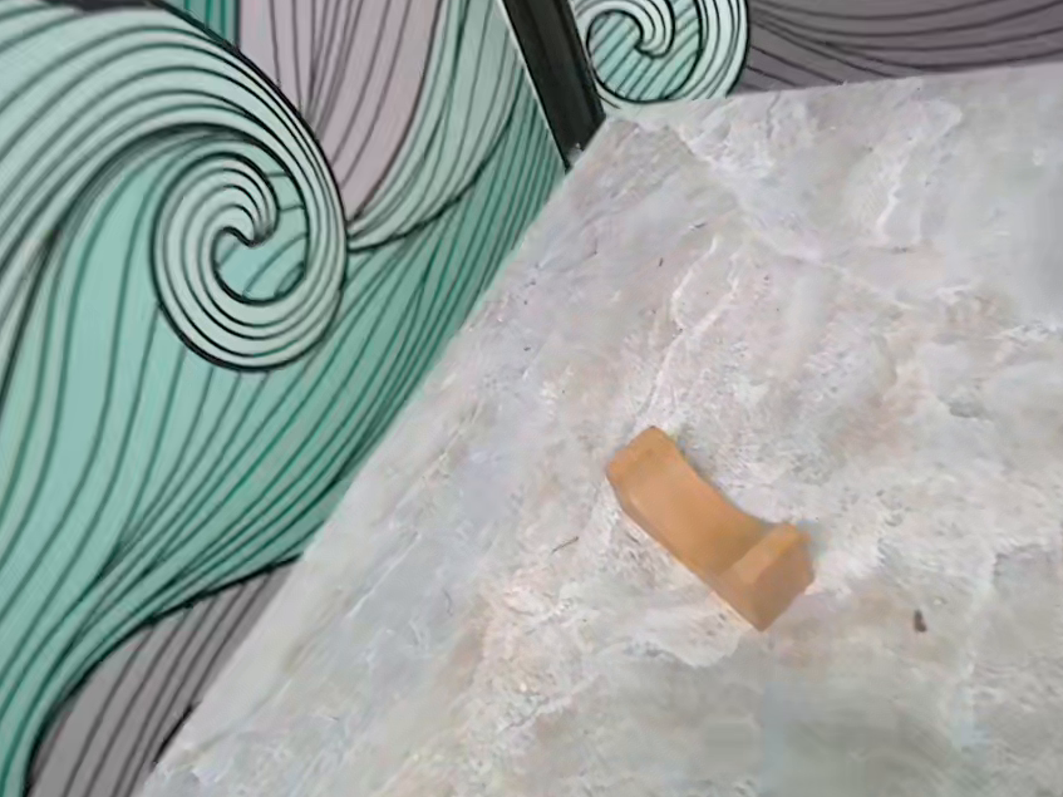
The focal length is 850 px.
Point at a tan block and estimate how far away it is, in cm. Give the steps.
Pixel: (707, 529)
Endpoints: (617, 450), (800, 595)
Size in pixels = √((800 − 617)² + (595 − 450)²) = 233 px
Real size ≈ 8.0 cm
Distance = focal length × real size / size in pixels = 850 × 8.0 / 233 = 29.2 cm
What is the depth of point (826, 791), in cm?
23.3
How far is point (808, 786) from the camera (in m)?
0.235
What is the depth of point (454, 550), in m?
0.337
